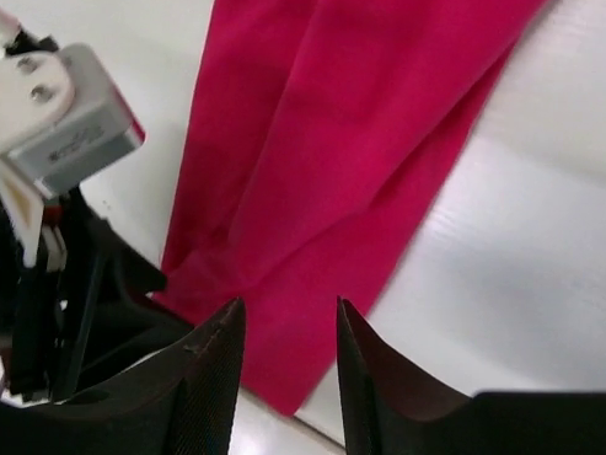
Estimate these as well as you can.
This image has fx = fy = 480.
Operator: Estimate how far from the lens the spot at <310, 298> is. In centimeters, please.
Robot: Approximately 25.9 cm.
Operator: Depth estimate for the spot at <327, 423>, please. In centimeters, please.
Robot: Estimated at 30.2 cm.
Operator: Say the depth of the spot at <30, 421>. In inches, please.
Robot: It's roughly 1.6 in from the lens.
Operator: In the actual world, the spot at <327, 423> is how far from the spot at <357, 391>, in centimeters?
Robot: They're about 23.4 cm apart.
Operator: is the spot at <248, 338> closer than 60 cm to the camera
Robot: yes
